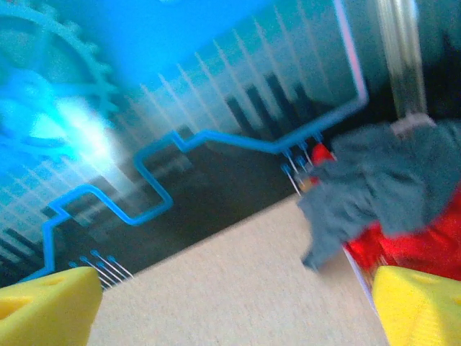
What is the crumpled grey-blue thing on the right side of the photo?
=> It looks like a crumpled piece of cloth, perhaps a garment.
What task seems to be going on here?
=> It may be picking up or sorting the crumpled fabric, though the photo doesn't make the task certain.
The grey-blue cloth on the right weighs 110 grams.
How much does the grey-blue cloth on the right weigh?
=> The grey-blue cloth weighs 110 grams.
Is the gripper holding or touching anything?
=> No, the yellow fingers are apart and nothing appears to be held between them.
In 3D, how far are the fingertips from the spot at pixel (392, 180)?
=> 35.3 centimetres
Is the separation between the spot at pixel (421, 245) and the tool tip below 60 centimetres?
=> yes
